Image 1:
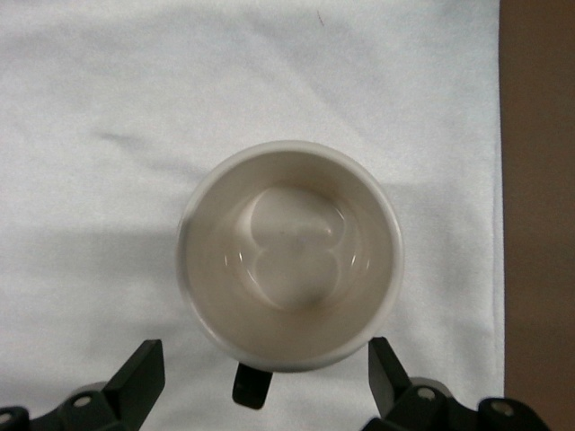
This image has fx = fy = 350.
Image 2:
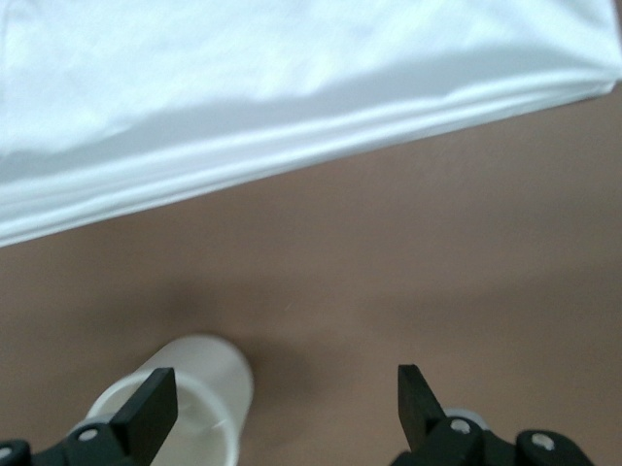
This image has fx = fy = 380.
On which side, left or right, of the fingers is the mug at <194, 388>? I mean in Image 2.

left

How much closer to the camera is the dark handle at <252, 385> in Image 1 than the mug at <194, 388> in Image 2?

2 in

